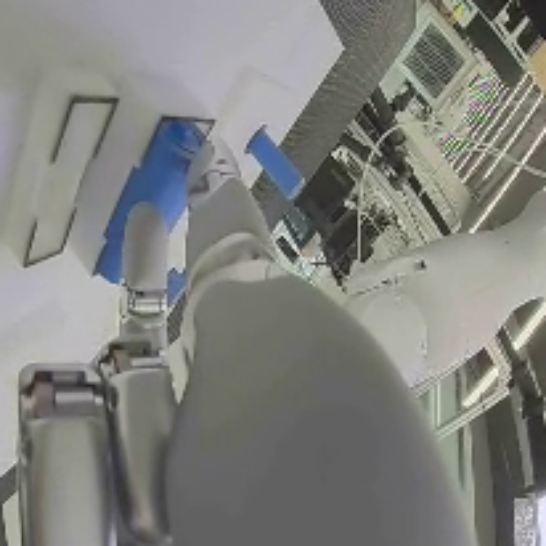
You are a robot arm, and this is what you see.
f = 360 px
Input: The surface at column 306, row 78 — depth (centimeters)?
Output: 27.1 centimeters.
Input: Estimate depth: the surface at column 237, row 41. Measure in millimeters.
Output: 154 millimeters, roughly.
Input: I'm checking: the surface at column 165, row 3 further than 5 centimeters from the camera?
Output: Yes.
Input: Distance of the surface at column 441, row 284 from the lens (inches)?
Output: Roughly 14.5 inches.
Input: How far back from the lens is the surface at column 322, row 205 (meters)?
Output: Somewhere near 1.850 meters.
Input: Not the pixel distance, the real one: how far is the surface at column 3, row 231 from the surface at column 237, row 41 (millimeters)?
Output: Roughly 119 millimeters in a straight line.
